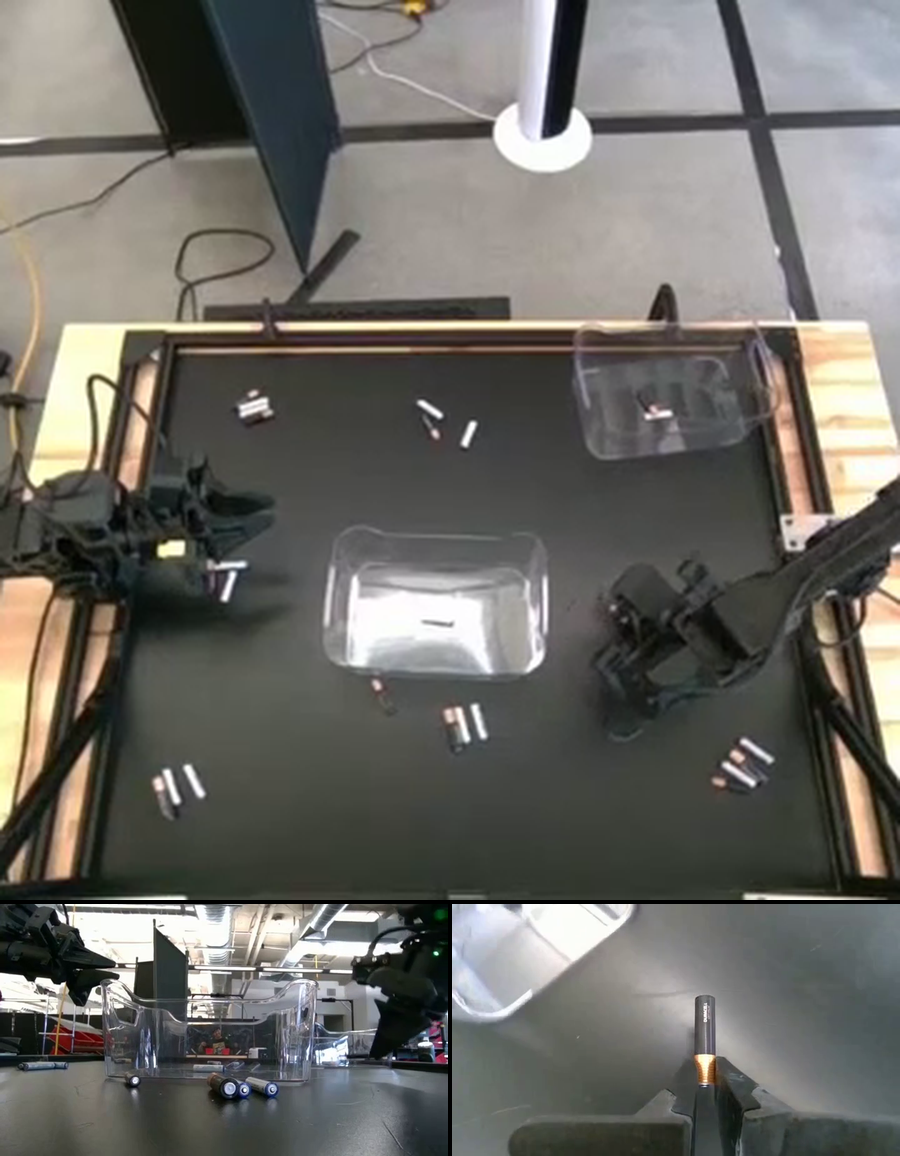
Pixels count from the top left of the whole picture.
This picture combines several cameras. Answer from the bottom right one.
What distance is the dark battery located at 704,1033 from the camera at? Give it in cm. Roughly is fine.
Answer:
roughly 10cm
